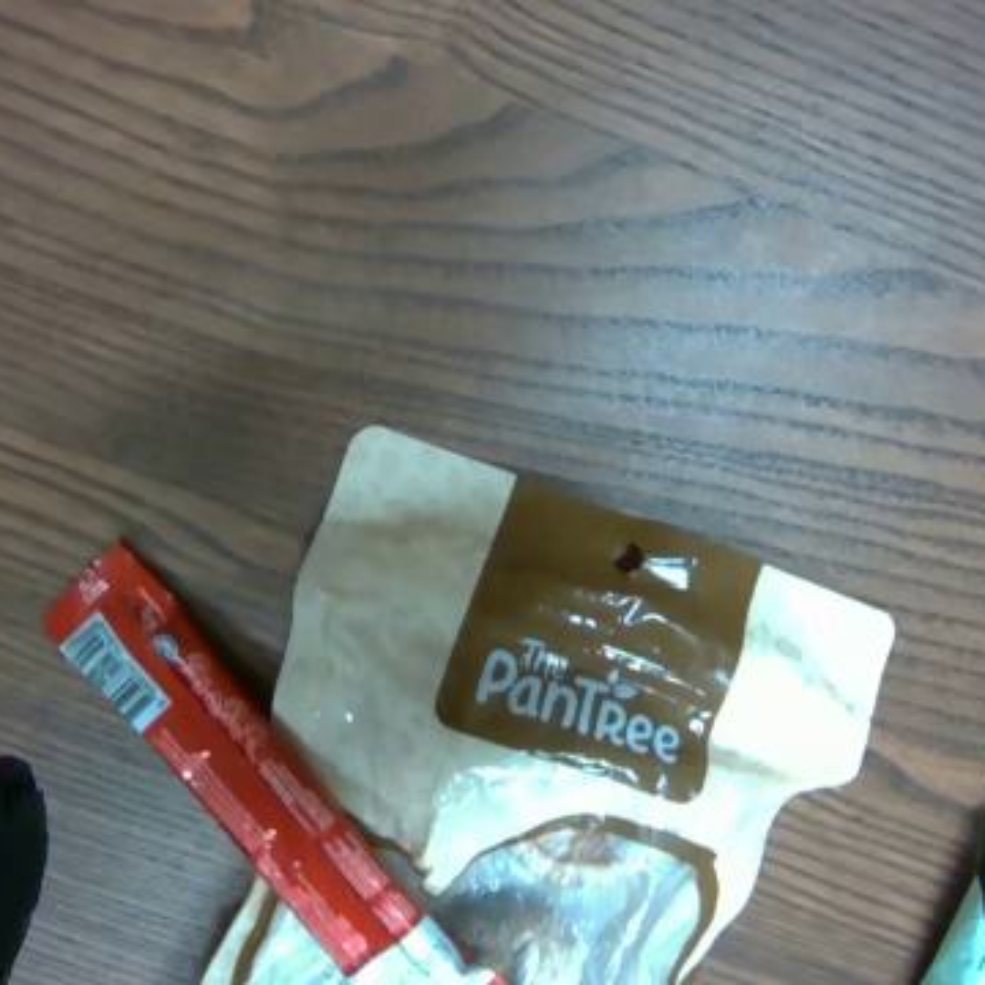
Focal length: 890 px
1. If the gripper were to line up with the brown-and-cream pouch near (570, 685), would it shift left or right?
right
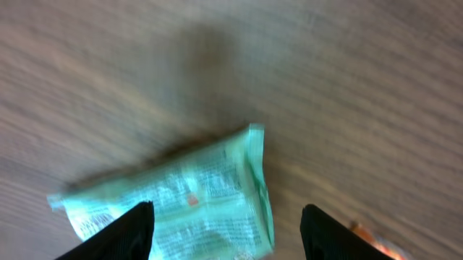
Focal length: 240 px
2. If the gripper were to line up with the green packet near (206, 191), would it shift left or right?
left
